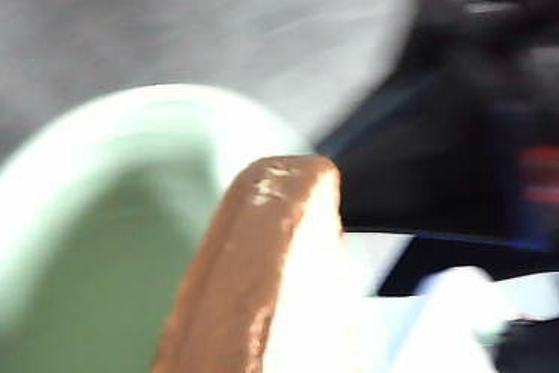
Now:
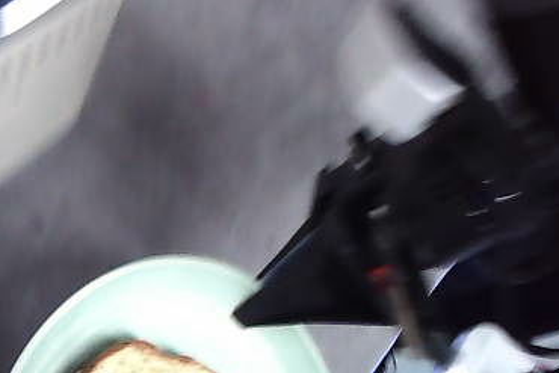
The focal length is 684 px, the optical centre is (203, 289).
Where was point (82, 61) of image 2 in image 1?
out of view
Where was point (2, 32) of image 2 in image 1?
out of view
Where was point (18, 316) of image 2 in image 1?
out of view
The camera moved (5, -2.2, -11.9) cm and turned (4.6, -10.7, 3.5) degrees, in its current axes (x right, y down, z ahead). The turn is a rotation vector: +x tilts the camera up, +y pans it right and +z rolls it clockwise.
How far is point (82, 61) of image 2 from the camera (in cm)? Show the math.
Match in image 1: out of view, so can't triangulate
Depth by eye ≈ 41.0 cm
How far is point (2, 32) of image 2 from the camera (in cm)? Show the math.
Match in image 1: out of view, so can't triangulate
Depth by eye ≈ 30.8 cm
